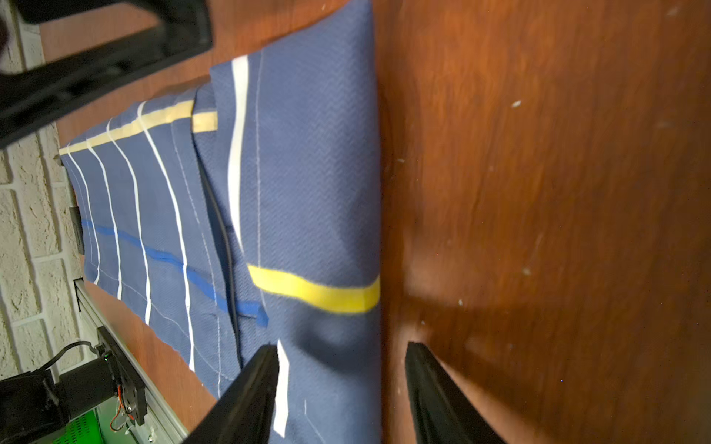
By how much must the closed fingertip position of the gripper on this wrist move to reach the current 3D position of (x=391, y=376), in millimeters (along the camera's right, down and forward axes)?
(19, 14, 14)

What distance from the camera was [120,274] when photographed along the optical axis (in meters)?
0.306

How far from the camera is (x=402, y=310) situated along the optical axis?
0.332 feet

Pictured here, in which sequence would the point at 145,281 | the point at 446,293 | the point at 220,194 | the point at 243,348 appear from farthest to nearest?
1. the point at 145,281
2. the point at 243,348
3. the point at 220,194
4. the point at 446,293

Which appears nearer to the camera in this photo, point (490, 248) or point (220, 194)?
point (490, 248)

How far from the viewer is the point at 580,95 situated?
0.064 metres

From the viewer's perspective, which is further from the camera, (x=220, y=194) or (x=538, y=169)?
(x=220, y=194)

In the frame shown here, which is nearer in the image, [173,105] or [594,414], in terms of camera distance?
[594,414]

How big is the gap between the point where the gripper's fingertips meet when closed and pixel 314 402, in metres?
0.029

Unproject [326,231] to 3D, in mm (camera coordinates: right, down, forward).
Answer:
(-7, 4, 84)

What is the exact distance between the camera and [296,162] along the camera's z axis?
85mm

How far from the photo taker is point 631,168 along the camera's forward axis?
61mm

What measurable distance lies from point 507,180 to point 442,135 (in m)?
0.024

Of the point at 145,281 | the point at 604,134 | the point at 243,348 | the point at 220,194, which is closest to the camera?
the point at 604,134

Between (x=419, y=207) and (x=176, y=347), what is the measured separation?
253 mm

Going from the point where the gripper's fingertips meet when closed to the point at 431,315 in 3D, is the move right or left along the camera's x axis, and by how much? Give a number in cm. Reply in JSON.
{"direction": "right", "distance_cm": 3.2}

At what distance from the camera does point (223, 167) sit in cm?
11.4

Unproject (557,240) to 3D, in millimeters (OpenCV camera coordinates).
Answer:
(60, 5, 70)

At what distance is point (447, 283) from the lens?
0.090 metres

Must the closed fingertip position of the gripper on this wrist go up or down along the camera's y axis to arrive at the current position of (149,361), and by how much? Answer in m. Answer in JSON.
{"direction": "down", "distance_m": 0.113}

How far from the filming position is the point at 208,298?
0.173 m

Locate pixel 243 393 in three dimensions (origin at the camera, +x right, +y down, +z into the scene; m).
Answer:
(-0.029, 0.046, 0.070)

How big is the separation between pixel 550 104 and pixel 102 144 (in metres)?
0.330

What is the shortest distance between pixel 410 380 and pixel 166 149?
18.1 centimetres

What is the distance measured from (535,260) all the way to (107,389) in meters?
0.576

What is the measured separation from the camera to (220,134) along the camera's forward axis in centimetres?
11.2

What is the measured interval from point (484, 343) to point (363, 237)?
54mm
